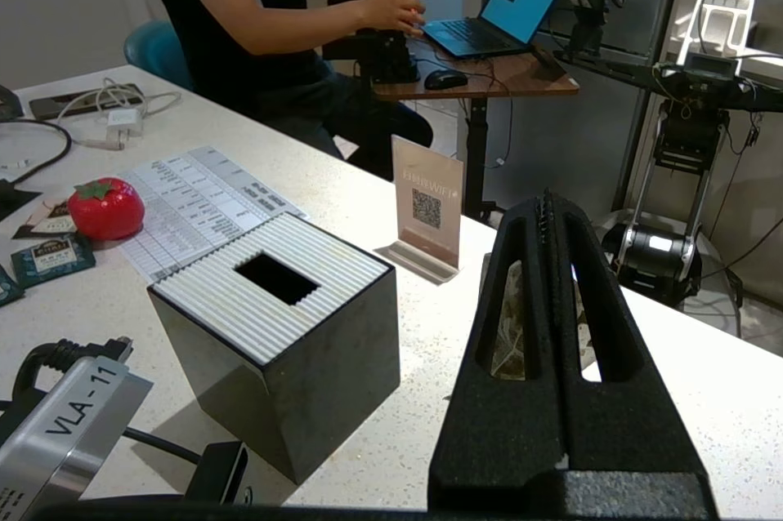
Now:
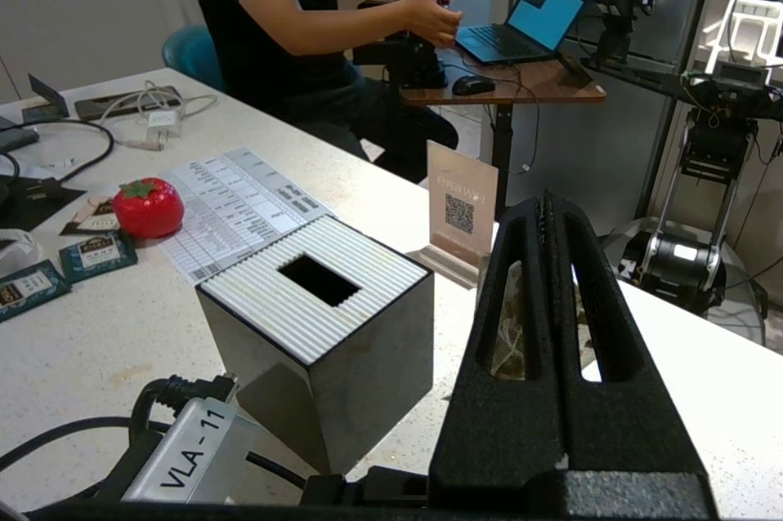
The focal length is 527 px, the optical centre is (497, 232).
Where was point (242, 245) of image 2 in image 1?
[205, 245]
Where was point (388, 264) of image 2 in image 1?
[348, 260]
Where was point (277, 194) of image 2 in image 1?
[243, 193]
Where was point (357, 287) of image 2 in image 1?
[316, 285]
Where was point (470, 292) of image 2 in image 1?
[439, 288]
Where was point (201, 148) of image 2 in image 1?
[164, 146]
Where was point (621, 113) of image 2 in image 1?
[595, 106]
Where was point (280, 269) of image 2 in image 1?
[237, 268]
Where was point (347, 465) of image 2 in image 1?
[312, 465]
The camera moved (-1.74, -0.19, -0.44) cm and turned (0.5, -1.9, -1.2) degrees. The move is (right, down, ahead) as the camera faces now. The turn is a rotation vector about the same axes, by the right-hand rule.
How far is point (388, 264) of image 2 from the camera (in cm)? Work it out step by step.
Same point in image 1: (348, 260)
Lens distortion: small
With the camera's turn undone = (348, 260) rotated by (-0.5, 1.9, 1.2) degrees = (366, 261)
Parallax in x = 366 - 388 = -22 px
Pixels from centre = 366 - 497 = -131 px
Depth = (focal length * move right - pixels from centre * move ahead) / parallax = (527 * (-1.74) - (-131) * (-0.44)) / (-22) = (-916.98 - 57.64) / (-22) = -974.62 / (-22) = 44.3 cm
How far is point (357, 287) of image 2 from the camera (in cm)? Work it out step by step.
Same point in image 1: (316, 285)
Lens distortion: small
With the camera's turn undone = (316, 285) rotated by (-0.5, 1.9, 1.2) degrees = (334, 285)
Parallax in x = 334 - 357 = -23 px
Pixels from centre = 334 - 497 = -163 px
Depth = (focal length * move right - pixels from centre * move ahead) / parallax = (527 * (-1.74) - (-163) * (-0.44)) / (-23) = (-916.98 - 71.72) / (-23) = -988.7 / (-23) = 43.0 cm
